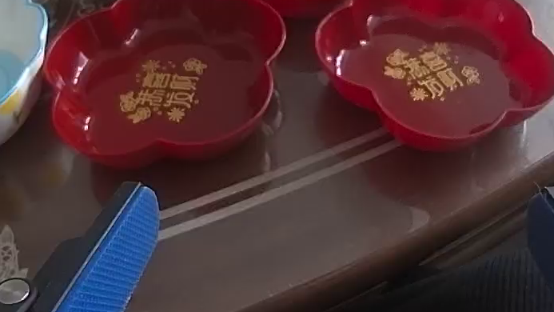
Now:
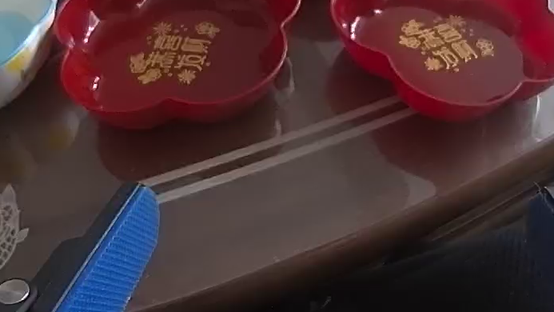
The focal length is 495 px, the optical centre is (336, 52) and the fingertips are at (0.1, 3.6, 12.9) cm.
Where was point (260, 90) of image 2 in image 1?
[248, 128]
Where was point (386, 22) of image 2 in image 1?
[371, 53]
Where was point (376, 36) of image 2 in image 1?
[361, 68]
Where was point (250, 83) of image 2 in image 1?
[239, 121]
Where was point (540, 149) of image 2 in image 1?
[528, 174]
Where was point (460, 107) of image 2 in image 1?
[444, 140]
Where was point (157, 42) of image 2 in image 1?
[145, 80]
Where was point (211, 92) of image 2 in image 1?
[201, 131]
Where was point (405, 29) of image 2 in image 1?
[391, 59]
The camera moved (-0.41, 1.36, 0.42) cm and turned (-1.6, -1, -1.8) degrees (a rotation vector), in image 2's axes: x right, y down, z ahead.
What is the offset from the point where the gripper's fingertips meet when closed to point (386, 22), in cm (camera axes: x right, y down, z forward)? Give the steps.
Same point in image 1: (371, 53)
Lens distortion: small
Without the rotation = (371, 53) rotated by (1.6, 1, 1.8) degrees = (380, 40)
Shift in y = 40 - 22 = 18 px
Pixels from centre = 40 - 52 = -12 px
Depth = (focal length * move down - pixels from centre * move ahead) / shift = (495 * 1.36 - (-12) * 0.42) / 18 = (673.2 - (-5.04)) / 18 = 678.24 / 18 = 37.7 cm
Right of the camera = (x - centre x) * depth / focal length = (386 - 336) * 37.7 / 495 = 3.8 cm
Down from the camera = (y - centre y) * depth / focal length = (22 - 52) * 37.7 / 495 = -2.3 cm
From the fingertips = (right, down, depth) - fingertips = (3.8, -2.3, 37.7) - (0.1, 3.6, 12.9) = (3.7, -5.9, 24.8) cm
If I closed now, would that point be between the fingertips? no
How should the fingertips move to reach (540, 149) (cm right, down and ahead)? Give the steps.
Same point in image 1: (528, 174)
Lens distortion: too large to triangulate
Depth by eye ≈ 31.4 cm
Right of the camera ≈ 13.9 cm
Down from the camera ≈ 6.6 cm
From the fingertips = (right, down, depth) - fingertips = (13.9, 6.6, 31.4) - (0.1, 3.6, 12.9) = (13.8, 3.0, 18.5) cm
If I closed now, would that point be between the fingertips? no
